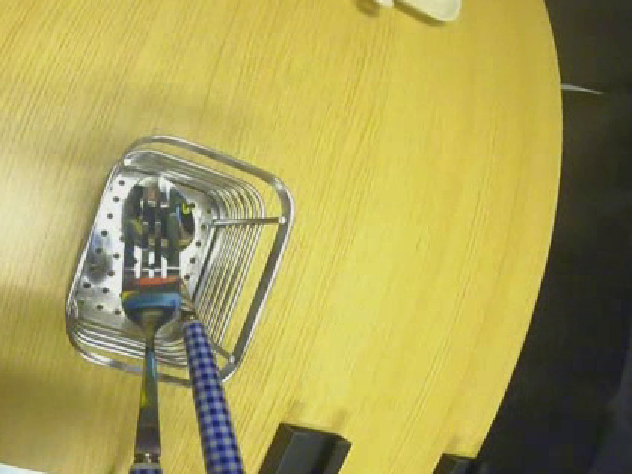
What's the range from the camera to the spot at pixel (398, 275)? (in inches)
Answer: ~14.0 in
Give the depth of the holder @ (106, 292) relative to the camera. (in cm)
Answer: ~25.7 cm
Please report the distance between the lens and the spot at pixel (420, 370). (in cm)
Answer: ~36.8 cm
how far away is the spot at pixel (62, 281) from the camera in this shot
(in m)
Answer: ~0.256 m
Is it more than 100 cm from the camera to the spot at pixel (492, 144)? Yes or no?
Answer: no
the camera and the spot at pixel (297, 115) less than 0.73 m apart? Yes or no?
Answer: yes
